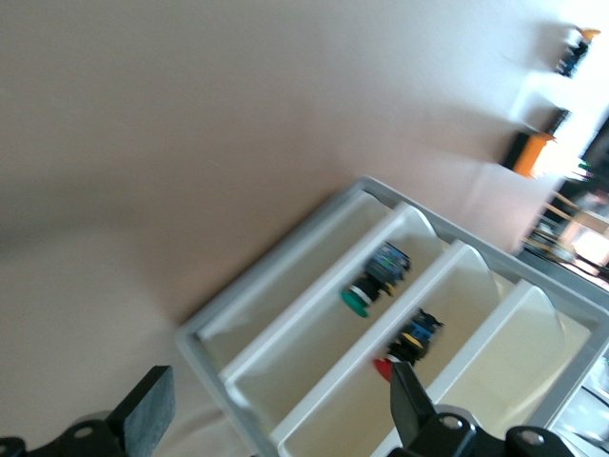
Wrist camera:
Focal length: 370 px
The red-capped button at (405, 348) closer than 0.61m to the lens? Yes.
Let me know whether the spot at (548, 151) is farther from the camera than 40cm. Yes.
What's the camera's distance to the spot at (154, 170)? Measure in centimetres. 27.7
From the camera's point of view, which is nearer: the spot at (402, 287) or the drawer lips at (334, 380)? drawer lips at (334, 380)
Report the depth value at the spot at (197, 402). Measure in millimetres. 502
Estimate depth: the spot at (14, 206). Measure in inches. 9.0
